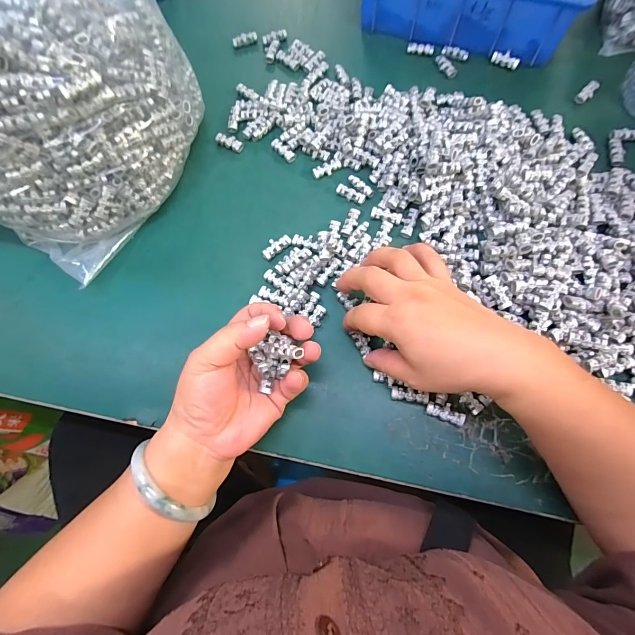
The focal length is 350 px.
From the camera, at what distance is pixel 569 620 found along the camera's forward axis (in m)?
0.183

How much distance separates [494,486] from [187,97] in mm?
449

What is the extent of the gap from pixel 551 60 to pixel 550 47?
0.027 metres

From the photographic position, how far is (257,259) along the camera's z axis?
13.23 inches

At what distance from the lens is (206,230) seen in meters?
0.349

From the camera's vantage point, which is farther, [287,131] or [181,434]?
[287,131]

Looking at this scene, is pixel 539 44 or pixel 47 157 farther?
pixel 539 44

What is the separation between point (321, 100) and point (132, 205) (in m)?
0.228

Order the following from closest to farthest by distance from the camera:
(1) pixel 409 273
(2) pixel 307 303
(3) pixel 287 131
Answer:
(1) pixel 409 273
(2) pixel 307 303
(3) pixel 287 131

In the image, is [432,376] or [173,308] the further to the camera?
[173,308]

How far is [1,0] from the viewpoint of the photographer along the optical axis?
0.237 metres

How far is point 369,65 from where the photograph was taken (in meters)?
0.411

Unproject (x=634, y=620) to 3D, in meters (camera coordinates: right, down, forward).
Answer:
(0.175, 0.168, 0.196)

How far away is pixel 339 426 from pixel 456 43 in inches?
17.50

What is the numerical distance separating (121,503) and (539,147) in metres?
0.459

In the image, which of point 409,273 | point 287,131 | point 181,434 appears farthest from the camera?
point 287,131

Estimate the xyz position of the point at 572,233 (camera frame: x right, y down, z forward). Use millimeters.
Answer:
(227, -74, 315)

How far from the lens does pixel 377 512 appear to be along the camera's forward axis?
28.6cm

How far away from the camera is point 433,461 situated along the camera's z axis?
28.1 cm

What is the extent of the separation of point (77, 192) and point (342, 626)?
35.6 centimetres

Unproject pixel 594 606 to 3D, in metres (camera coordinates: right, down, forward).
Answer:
(0.170, 0.177, 0.217)

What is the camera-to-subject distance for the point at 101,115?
0.274m

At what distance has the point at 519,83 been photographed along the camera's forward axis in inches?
15.58
